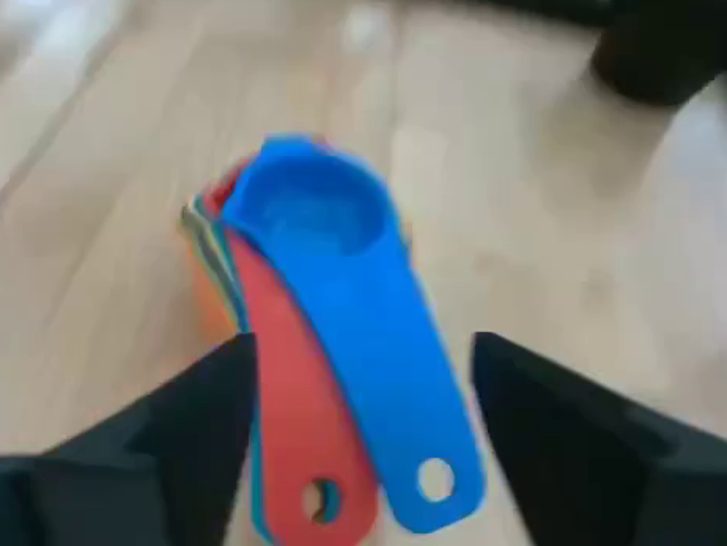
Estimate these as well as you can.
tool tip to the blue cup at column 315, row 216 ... 6.7 centimetres.
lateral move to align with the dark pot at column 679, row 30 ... Right 22.9 centimetres.
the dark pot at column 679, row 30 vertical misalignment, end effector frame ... Up 8.4 centimetres.
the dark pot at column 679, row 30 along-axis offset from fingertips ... 27.1 centimetres.
